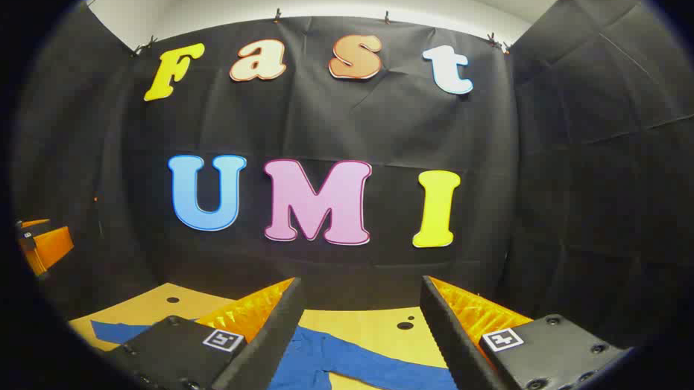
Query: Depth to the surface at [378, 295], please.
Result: 31.4 inches.
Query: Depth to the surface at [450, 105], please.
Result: 30.4 inches.
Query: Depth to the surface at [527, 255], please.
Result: 26.4 inches.
